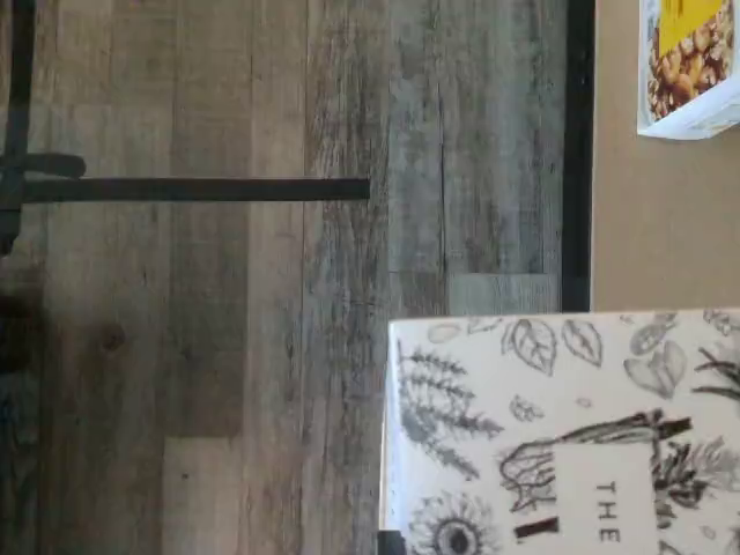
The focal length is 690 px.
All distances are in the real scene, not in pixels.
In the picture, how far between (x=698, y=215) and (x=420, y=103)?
0.243 metres

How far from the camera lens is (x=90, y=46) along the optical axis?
1.948 feet

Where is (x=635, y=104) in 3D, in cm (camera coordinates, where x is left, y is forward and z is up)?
(-19.5, 53.7, 14.2)

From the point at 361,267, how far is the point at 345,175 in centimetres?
8.1

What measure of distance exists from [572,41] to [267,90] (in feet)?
0.872

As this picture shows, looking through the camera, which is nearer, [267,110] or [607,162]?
[607,162]

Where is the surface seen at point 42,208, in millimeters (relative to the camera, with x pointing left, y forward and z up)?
(281, 584, 68)

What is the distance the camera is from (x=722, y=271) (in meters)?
0.534

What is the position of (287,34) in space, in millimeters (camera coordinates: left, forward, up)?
(80, 603, 220)

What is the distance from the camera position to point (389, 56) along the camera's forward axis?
0.606 metres

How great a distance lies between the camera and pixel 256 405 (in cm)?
58.4

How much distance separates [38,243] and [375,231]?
0.280 metres

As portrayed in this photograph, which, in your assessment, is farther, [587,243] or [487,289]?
[487,289]

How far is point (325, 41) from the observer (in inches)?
23.79

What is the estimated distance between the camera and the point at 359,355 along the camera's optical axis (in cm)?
59.0

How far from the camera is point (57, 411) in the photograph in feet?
1.888

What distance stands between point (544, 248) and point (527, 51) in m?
0.172

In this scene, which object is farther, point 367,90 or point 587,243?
point 367,90

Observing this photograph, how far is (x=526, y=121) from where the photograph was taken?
0.609 m

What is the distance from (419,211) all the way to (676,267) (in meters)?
0.209

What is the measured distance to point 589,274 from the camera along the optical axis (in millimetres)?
537
